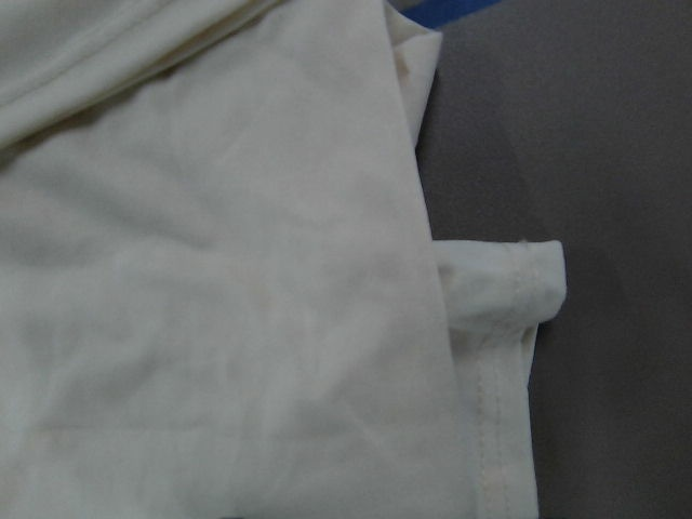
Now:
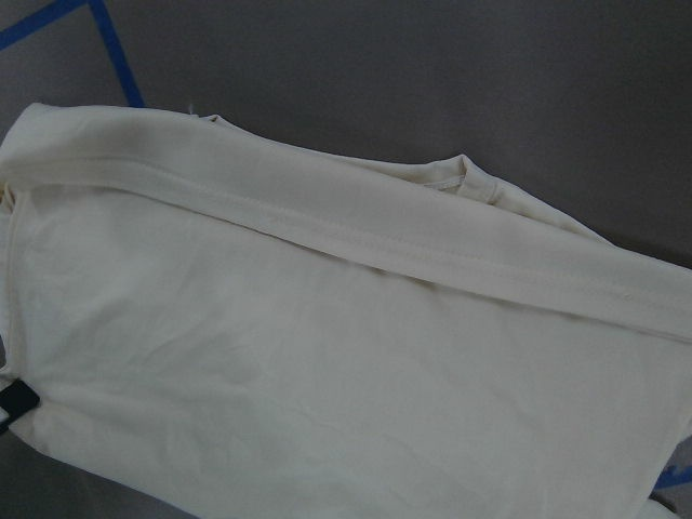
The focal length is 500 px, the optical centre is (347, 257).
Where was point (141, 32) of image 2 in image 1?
out of view
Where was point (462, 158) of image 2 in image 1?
out of view
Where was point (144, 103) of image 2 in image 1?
out of view
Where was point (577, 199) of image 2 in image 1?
out of view
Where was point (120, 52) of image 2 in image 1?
out of view
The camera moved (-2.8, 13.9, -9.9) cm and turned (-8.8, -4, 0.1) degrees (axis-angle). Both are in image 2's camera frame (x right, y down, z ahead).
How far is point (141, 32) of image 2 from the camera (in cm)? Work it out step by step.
Same point in image 1: out of view, so can't triangulate
Depth by eye ≈ 30.2 cm
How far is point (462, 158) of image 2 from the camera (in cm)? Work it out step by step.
Same point in image 1: out of view, so can't triangulate
Depth by eye ≈ 28.0 cm
